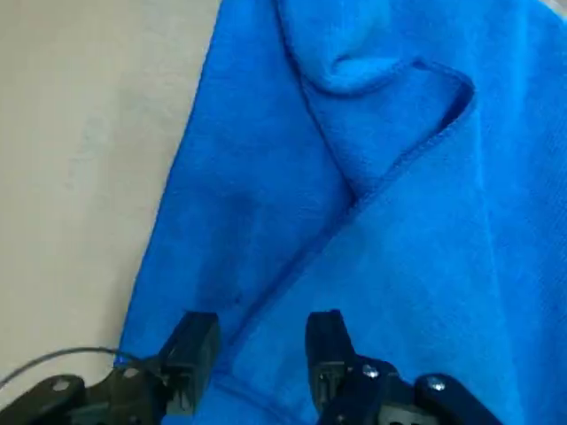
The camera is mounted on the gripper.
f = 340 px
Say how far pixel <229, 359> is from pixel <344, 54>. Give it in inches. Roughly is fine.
approximately 6 inches
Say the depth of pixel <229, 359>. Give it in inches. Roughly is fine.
approximately 7 inches
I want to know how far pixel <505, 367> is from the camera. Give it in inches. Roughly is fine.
approximately 8 inches
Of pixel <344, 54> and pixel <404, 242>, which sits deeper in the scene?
pixel <404, 242>
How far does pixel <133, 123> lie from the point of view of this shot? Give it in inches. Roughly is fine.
approximately 6 inches
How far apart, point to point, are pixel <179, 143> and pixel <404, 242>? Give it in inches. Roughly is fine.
approximately 5 inches
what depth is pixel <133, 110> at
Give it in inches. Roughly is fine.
approximately 6 inches
